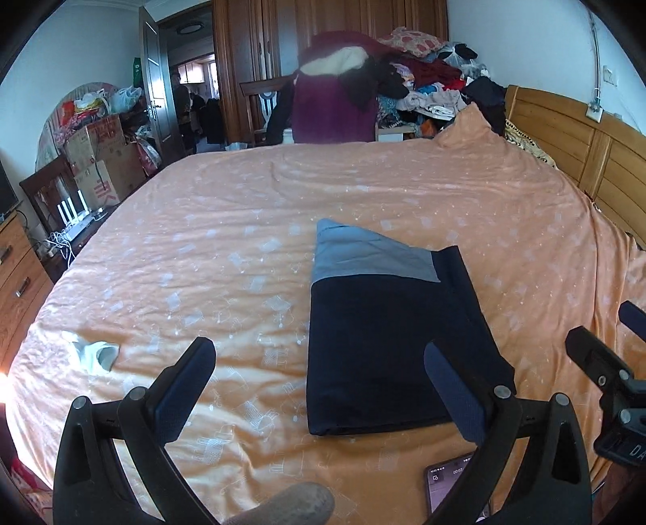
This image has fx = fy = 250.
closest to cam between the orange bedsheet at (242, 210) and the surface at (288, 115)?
the orange bedsheet at (242, 210)

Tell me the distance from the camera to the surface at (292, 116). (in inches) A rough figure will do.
52 inches

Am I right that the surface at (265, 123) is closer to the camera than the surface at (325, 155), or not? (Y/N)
N

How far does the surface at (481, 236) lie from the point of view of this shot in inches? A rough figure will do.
19 inches

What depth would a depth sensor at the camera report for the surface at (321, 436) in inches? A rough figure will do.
9 inches

